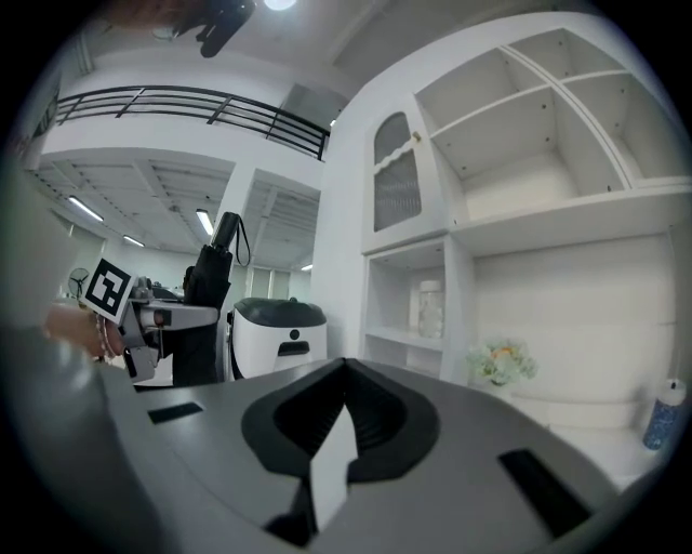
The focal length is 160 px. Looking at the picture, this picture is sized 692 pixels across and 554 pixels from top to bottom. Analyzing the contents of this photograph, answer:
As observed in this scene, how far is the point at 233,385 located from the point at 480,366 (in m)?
0.388

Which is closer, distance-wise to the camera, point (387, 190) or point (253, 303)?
point (387, 190)

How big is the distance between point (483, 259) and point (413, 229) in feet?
0.951

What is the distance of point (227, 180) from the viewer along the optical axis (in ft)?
5.950

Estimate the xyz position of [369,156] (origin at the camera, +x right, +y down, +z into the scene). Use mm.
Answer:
(90, -523, 607)

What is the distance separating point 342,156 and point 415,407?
6.404 feet

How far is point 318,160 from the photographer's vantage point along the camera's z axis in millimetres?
1862

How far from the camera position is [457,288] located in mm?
327

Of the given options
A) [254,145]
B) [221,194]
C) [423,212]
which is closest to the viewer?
[423,212]

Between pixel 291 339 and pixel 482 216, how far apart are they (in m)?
0.955

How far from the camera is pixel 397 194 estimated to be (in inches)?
17.98

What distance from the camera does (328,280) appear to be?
1337 millimetres

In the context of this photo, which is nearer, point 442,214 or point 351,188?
point 442,214

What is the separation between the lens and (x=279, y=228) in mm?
3232

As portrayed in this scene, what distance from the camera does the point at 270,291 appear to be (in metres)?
5.628

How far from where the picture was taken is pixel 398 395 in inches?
2.46

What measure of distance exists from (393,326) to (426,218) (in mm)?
402

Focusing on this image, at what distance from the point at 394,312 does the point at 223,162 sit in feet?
6.849

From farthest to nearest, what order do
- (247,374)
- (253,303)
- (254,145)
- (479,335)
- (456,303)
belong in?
(254,145), (253,303), (247,374), (479,335), (456,303)

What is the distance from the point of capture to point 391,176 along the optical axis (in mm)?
482

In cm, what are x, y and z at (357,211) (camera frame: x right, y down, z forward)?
(6.3, -46.8, 110.9)

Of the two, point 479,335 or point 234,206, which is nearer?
point 479,335

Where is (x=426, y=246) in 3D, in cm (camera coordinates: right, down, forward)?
(19.5, -7.8, 38.0)
